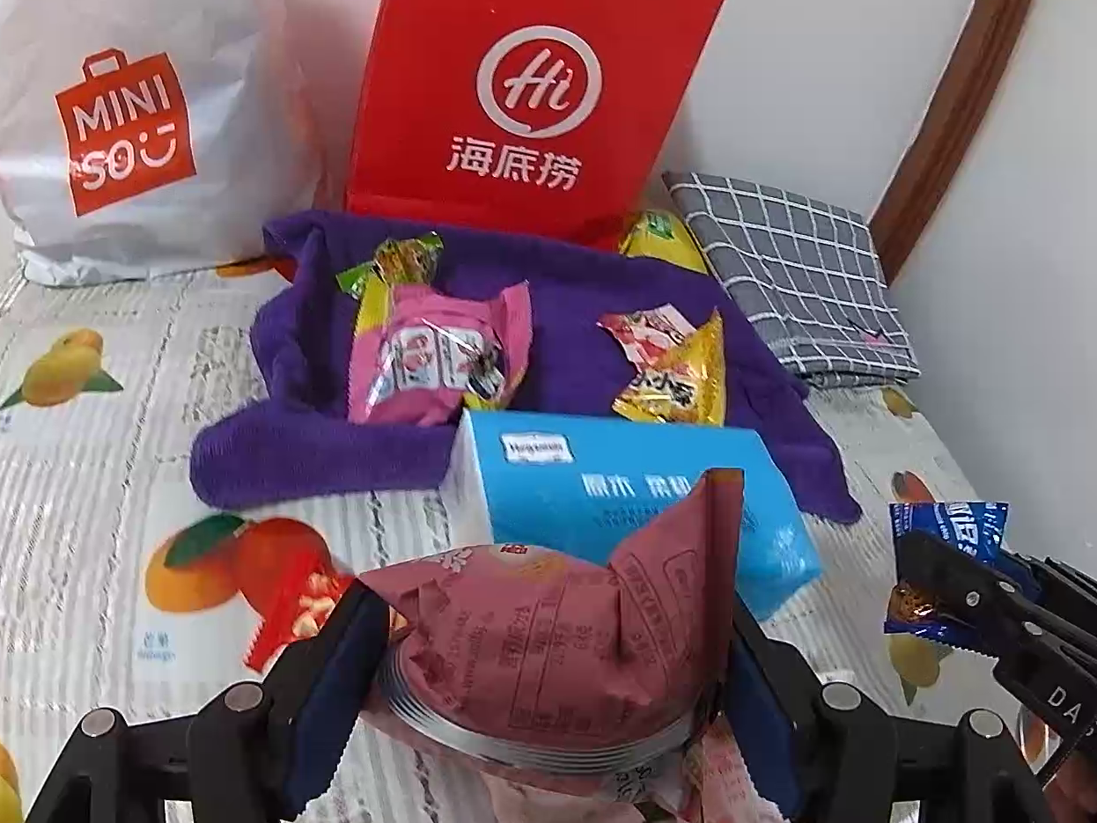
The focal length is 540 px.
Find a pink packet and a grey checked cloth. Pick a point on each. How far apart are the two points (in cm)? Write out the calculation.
Pink packet: pixel (440, 351), depth ≈ 23.3 cm
Grey checked cloth: pixel (797, 260), depth ≈ 51.3 cm
Offset across the image ≈ 35.9 cm
Depth offset = 51.3 - 23.3 = 28.0 cm
Total distance = √(offset across the image² + depth offset²) = √(35.9² + 28.0²) = 45.5 cm
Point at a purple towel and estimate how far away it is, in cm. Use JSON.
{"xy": [288, 446], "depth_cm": 20.5}
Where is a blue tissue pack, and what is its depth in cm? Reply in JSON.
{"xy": [572, 487], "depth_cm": 19.9}
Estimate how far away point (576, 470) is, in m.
0.20
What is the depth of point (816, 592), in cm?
28.3
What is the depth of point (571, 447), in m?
0.21
